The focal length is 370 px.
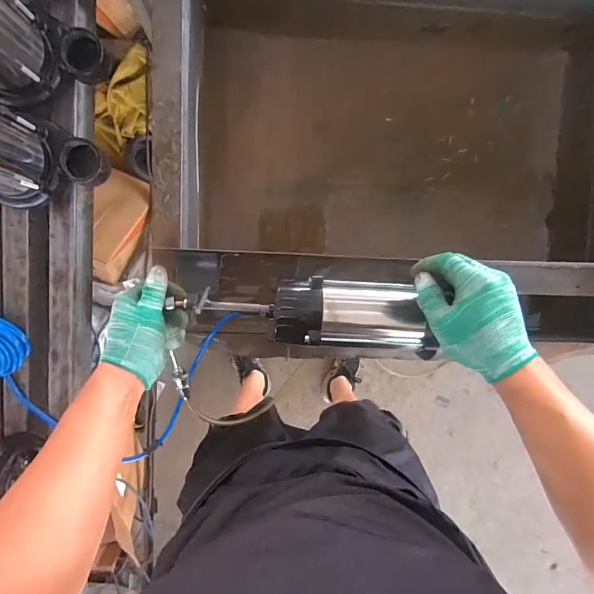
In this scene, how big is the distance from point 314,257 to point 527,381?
0.309 meters

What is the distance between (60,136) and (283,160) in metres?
0.371

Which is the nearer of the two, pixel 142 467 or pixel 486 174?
pixel 486 174

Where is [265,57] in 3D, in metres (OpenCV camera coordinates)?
(-0.055, -0.429, 0.681)

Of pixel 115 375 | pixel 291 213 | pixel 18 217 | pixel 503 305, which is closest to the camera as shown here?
pixel 503 305

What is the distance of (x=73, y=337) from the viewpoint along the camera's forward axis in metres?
0.529

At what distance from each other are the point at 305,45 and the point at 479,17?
321mm

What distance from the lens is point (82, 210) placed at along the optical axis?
21.19 inches

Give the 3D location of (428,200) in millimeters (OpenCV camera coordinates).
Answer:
(250, -184, 712)

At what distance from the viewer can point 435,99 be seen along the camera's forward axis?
0.718 metres

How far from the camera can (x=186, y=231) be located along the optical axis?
55.2cm

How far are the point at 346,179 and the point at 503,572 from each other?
5.289 feet

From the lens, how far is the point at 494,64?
2.356 ft

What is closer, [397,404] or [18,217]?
[18,217]

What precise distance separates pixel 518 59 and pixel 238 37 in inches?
20.43

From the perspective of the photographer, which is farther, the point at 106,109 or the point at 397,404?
the point at 397,404

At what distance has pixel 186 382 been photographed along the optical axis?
0.531 meters

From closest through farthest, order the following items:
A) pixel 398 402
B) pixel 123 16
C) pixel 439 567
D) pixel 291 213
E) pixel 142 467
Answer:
pixel 439 567, pixel 291 213, pixel 123 16, pixel 142 467, pixel 398 402

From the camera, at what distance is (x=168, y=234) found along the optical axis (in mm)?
527

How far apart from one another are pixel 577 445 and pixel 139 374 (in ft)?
1.436

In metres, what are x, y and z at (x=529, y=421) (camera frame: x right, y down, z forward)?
(0.221, 0.118, 0.347)

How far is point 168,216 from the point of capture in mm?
525

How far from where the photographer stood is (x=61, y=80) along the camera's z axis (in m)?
0.486
